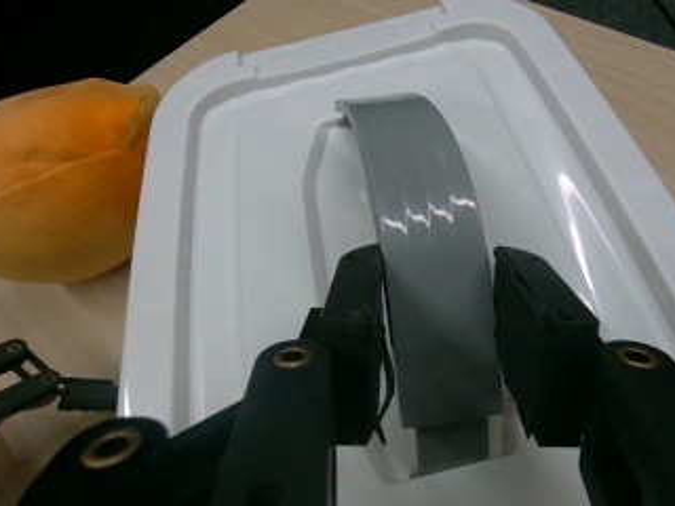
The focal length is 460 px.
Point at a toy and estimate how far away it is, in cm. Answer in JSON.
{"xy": [45, 178], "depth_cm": 22.8}
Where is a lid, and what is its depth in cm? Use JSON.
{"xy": [216, 235], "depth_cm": 21.9}
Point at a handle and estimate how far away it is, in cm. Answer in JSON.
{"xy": [429, 262], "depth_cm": 10.6}
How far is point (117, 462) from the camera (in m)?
0.052
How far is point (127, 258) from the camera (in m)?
0.294
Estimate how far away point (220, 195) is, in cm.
22.9
